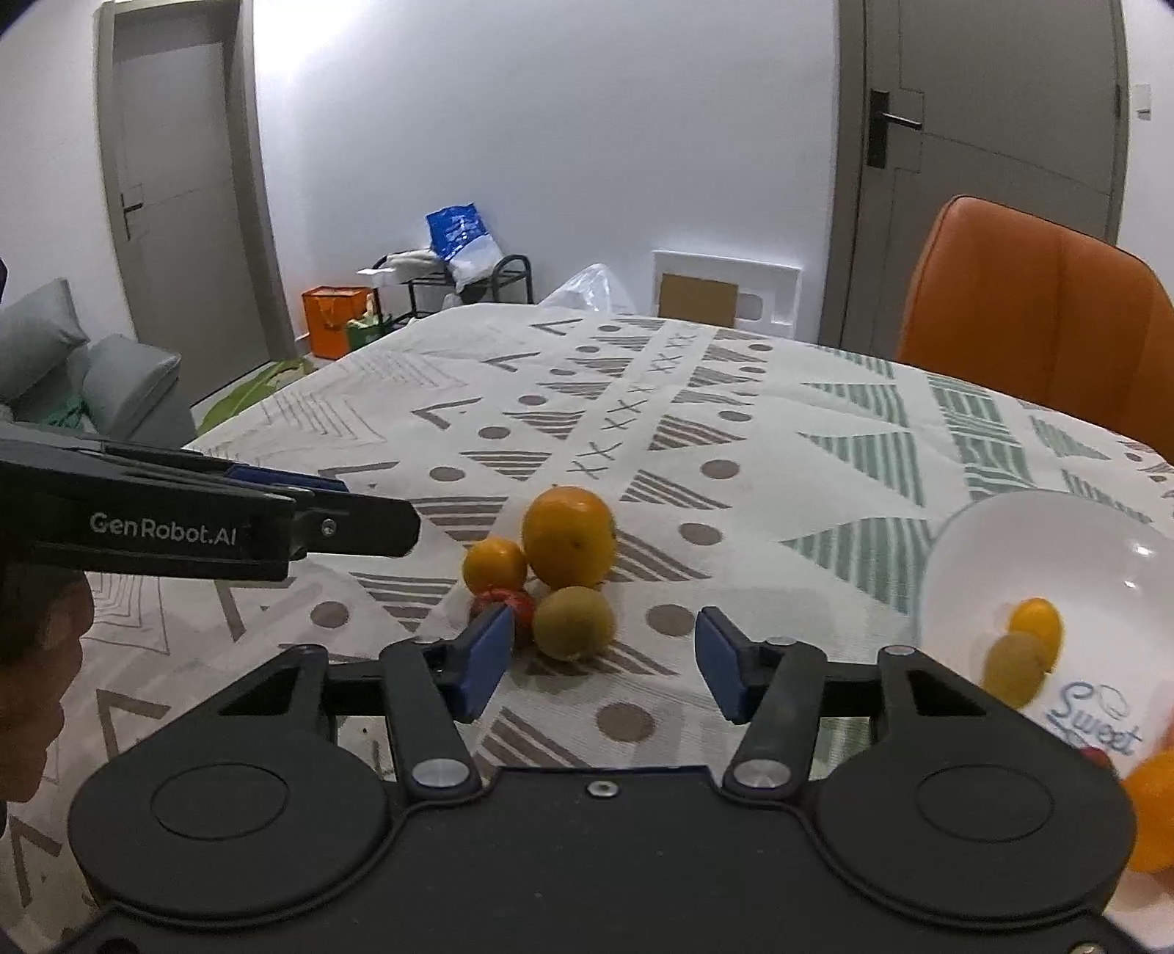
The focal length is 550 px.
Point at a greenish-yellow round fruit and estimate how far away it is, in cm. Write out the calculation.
Location: (573, 622)
Opposite edges: (532, 635), (613, 614)
Size in pixels = √((613 − 532)² + (635 − 614)²) = 84 px
Real size ≈ 2.8 cm
Distance = focal length × real size / size in pixels = 550 × 2.8 / 84 = 18.3 cm
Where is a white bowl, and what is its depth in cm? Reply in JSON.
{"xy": [1028, 544], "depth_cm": 18.2}
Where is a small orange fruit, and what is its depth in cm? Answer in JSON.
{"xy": [1035, 621], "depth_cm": 15.1}
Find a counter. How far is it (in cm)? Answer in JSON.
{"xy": [808, 412], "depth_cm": 31.8}
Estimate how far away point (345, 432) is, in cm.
31.6
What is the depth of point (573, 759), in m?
0.153
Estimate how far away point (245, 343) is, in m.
2.264
